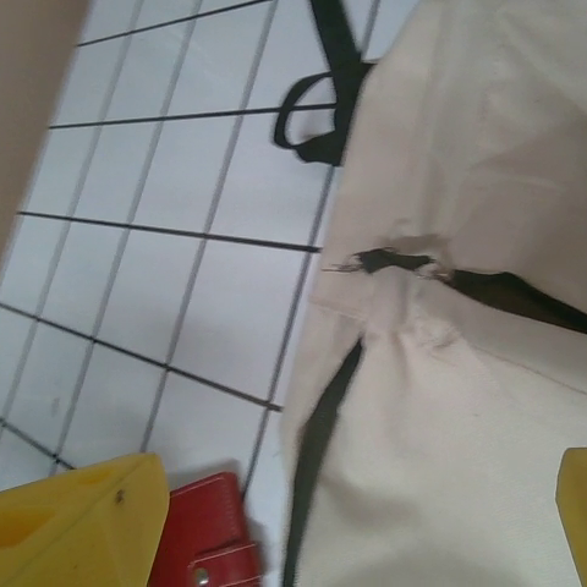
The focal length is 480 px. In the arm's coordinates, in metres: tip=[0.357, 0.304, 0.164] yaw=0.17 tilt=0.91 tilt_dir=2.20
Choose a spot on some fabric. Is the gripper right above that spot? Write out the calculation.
Fabric: at (511, 404)
Going straight down, the gripper lands at: (511, 466)
Offset right in the picture ~ 0.005 m
Offset up in the picture ~ 0.022 m
Picture right, in the arm's axes = (cos(yaw), sin(yaw)) = (cos(0.17), sin(0.17)) = (0.986, 0.169)
Picture up, in the arm's axes = (-sin(yaw), cos(yaw)) = (-0.169, 0.986)
Move = offset right * picture right + offset up * picture up = 0.005 * (0.986, 0.169) + 0.022 * (-0.169, 0.986) = (0.001, 0.023) m
New position = tip + move = (0.357, 0.304) + (0.001, 0.023) = (0.358, 0.327) m
Distance to move = sqrt(0.001**2 + 0.023**2) = 0.023 m
Lined up (within 0.02 m)? 0.023 >= 0.02, so no
